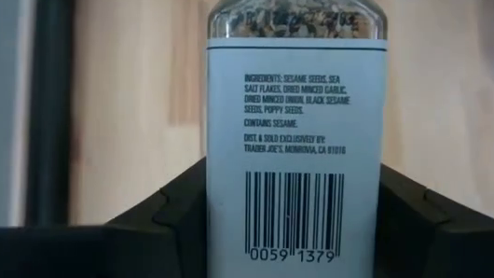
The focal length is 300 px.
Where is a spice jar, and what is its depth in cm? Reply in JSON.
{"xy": [296, 49], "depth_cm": 6.6}
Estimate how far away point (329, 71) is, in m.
0.065
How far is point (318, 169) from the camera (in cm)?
6.7
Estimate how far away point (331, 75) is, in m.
0.066
